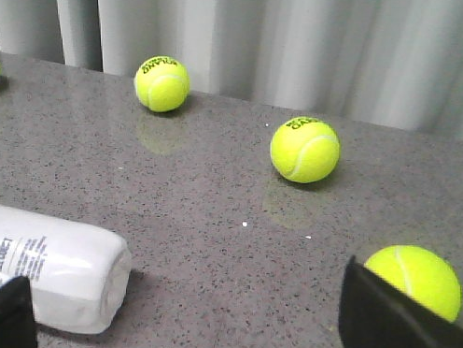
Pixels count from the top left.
Operator check: the tennis ball at 426,277 left or right of TCP?
Answer:
Right.
Is the gripper going to be short of the tennis ball at 426,277 even after moving 8 centimetres in the direction it points? Answer yes or no.
Answer:
Yes.
